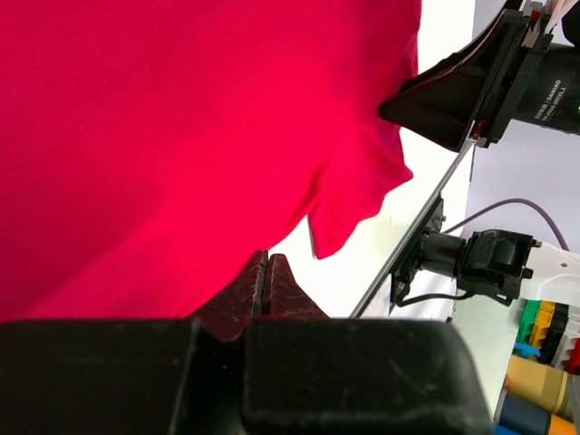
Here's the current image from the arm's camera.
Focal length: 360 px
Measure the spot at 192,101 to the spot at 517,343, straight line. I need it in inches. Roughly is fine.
118 in
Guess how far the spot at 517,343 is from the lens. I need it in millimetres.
2464 mm
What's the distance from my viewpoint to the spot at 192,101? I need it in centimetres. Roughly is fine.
17 cm
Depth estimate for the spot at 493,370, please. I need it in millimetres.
2125 mm
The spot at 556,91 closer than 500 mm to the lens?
Yes
